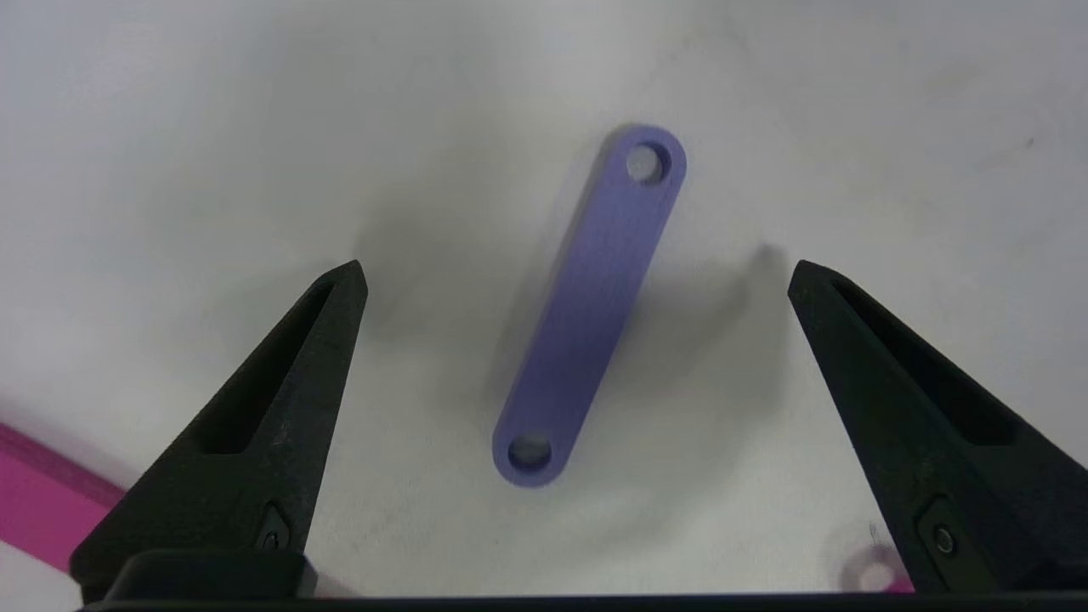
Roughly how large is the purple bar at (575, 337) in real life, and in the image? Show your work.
Actual span ~ 8.8 cm
Opposite edges: (517, 484), (659, 128)
Span in pixels = sqrt((659 - 517)**2 + (484 - 128)**2) = 383 px
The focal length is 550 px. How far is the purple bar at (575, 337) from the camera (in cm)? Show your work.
Depth = focal length * actual span / span in pixels = 550 * 8.8 / 383 = 12.6 cm
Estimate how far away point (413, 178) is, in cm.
12.9
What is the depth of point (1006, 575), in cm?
6.4
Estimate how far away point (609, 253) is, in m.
0.125
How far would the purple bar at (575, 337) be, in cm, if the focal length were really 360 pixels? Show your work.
Depth = focal length * actual span / span in pixels = 360 * 8.8 / 383 = 8.3 cm
